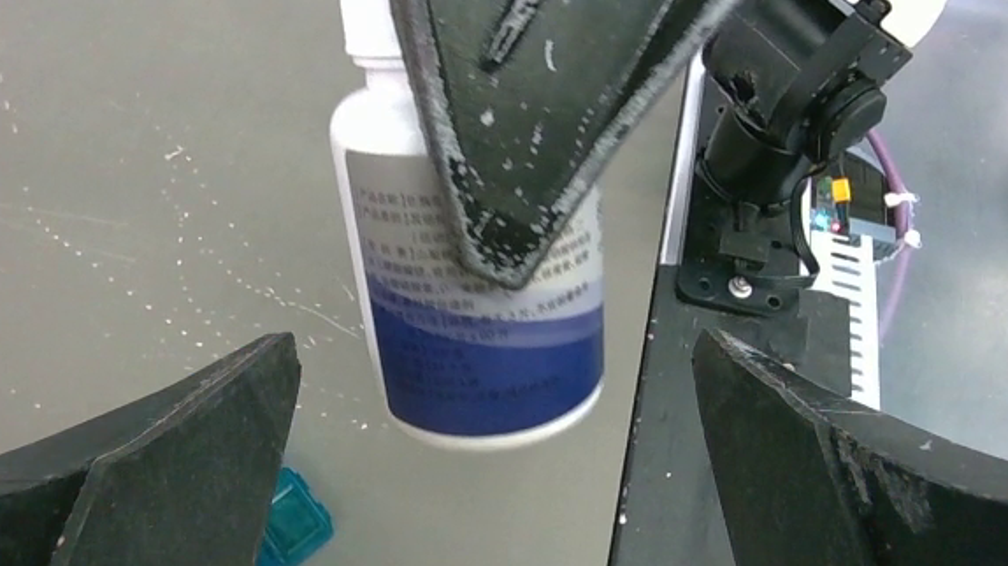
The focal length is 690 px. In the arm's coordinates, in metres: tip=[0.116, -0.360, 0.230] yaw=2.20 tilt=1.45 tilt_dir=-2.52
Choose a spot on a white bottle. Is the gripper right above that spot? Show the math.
White bottle: at (485, 366)
Going straight down, the gripper lands at: (492, 349)
Error right in the picture ≈ -0.002 m
Error up in the picture ≈ -0.015 m
Picture right, in the arm's axes = (cos(yaw), sin(yaw)) = (cos(2.20), sin(2.20)) = (-0.589, 0.808)
Picture up, in the arm's axes = (-sin(yaw), cos(yaw)) = (-0.808, -0.589)
Move = error right * picture right + error up * picture up = -0.002 * (-0.589, 0.808) + (-0.015) * (-0.808, -0.589) = (0.013, 0.007) m
Goal = tip + move = (0.116, -0.360) + (0.013, 0.007) = (0.129, -0.353) m
Length of the move = sqrt(0.013^2 + 0.007^2) = 0.015 m
Lined up (within 0.02 m)? 0.015 < 0.02, so yes
